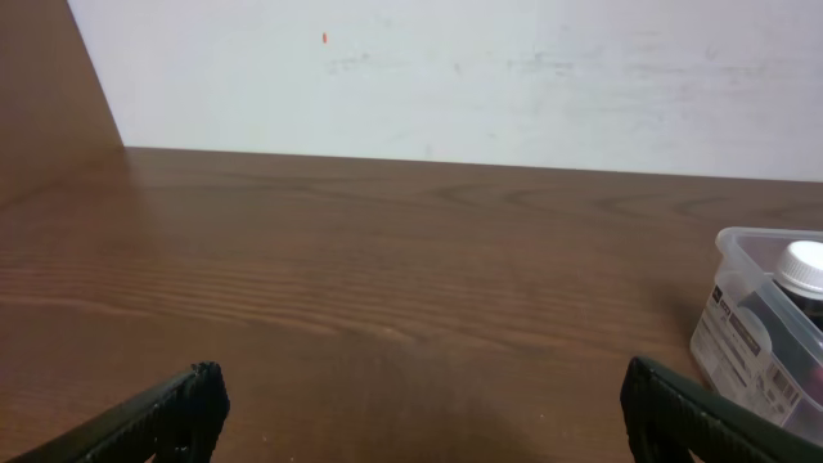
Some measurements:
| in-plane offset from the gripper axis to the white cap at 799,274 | 21 cm right, 5 cm down |
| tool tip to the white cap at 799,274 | 25 cm |
